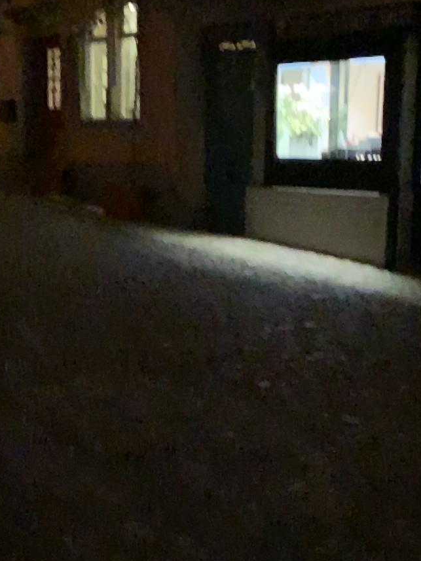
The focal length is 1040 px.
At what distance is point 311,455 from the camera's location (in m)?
4.30

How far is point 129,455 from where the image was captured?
13.9 ft

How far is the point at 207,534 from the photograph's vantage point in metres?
3.49

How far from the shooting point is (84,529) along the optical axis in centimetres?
349
